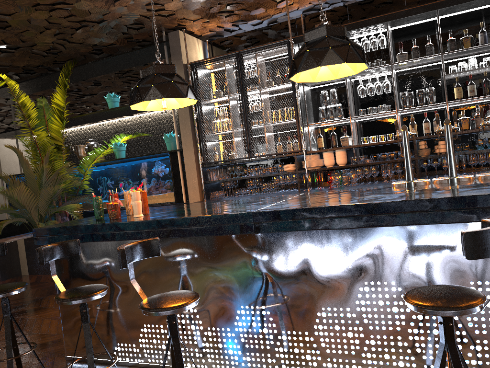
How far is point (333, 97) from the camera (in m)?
5.622
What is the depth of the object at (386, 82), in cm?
530.9
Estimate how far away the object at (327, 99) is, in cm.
581.8
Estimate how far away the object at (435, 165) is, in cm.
530.0
